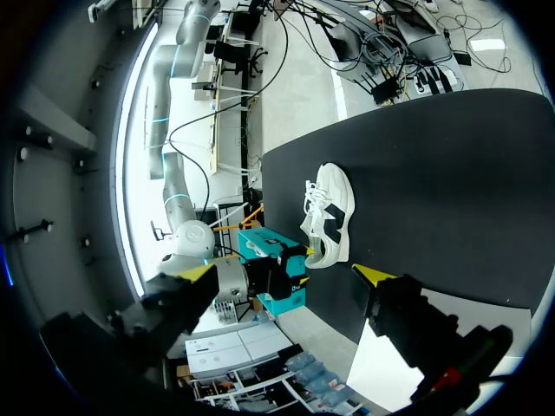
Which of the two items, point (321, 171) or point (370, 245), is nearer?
point (370, 245)

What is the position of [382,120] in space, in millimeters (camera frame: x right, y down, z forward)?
(234, -195, 344)

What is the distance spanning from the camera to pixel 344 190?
0.44 m

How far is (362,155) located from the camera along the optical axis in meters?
0.42

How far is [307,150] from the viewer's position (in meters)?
0.62

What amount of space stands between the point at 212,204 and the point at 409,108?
3299 mm

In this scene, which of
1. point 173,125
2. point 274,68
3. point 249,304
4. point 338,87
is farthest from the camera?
point 249,304

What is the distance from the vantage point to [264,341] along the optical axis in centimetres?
253.1

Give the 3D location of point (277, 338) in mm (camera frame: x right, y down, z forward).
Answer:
(-69, 2411, 2621)

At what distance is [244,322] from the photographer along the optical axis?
115.23 inches

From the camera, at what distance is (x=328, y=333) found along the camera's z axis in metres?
1.72

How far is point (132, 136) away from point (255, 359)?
14.388 feet

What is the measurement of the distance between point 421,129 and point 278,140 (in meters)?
2.22

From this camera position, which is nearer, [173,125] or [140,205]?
[140,205]

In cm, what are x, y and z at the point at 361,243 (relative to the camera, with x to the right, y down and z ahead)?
(21.1, 10.4, 44.5)

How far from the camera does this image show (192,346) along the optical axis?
7.140ft

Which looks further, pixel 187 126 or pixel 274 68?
pixel 187 126

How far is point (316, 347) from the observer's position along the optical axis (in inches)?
76.08

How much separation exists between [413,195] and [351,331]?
1.558ft

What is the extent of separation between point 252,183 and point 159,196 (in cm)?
174.5

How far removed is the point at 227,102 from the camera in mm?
3089

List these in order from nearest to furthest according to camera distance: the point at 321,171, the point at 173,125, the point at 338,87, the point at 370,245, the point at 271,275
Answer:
the point at 271,275, the point at 370,245, the point at 321,171, the point at 338,87, the point at 173,125

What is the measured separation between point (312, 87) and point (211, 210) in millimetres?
2352
